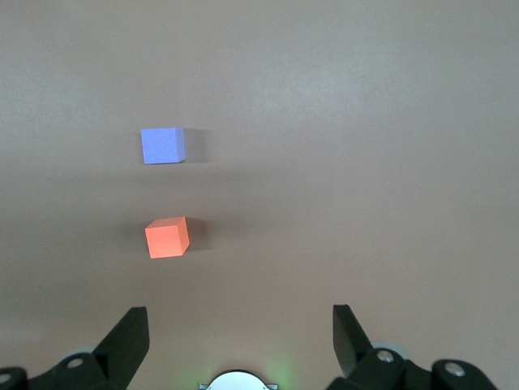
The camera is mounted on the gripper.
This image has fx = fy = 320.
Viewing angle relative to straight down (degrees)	13
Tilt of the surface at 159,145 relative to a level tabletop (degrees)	1
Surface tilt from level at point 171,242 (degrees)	1
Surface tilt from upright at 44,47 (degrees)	90
